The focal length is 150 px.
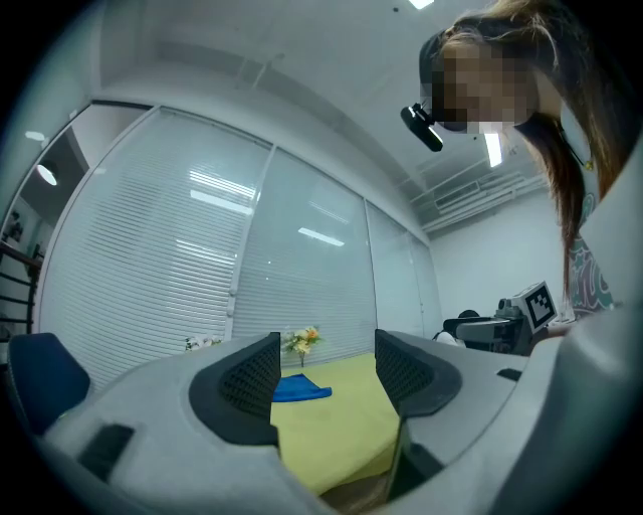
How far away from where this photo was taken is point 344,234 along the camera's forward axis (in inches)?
48.99

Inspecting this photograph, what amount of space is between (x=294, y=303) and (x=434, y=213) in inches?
128.96

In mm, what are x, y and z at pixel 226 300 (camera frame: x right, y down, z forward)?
(-460, 197, 614)

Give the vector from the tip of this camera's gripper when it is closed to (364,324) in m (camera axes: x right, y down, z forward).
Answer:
(0.281, 0.457, 0.976)

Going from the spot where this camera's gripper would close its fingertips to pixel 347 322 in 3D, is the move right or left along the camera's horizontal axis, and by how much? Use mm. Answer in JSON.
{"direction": "right", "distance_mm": 137}

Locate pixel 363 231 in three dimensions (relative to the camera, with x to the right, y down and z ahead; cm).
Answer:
(35.5, -24.7, 142.3)

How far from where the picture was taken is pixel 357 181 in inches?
65.25

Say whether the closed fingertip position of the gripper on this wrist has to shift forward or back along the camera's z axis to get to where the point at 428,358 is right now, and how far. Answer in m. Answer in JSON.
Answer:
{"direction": "back", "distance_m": 0.059}

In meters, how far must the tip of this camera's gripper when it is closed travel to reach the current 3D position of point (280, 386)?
0.589

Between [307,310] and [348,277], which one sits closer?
[307,310]

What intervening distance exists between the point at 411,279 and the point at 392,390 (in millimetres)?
2054

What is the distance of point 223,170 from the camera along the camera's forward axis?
0.761m

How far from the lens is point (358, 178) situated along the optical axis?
1.700m

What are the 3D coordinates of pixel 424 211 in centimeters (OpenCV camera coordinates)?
(211.6, -98.9, 287.1)

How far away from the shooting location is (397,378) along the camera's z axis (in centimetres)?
6.3

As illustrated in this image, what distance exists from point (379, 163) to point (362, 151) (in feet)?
1.228

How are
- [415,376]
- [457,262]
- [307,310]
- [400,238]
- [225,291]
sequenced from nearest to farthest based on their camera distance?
[415,376], [225,291], [307,310], [400,238], [457,262]

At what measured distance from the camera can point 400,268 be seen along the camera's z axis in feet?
5.519

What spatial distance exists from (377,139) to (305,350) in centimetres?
255.1

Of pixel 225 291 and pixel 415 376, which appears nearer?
pixel 415 376

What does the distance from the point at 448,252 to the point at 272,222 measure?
127.24 inches

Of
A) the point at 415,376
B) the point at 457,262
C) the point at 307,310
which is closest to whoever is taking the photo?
the point at 415,376

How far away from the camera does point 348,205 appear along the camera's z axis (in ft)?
4.631

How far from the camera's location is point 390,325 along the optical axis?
50.31 inches

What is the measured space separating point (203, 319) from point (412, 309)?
1932 mm

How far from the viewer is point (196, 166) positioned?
2.140 ft

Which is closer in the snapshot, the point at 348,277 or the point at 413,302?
the point at 348,277
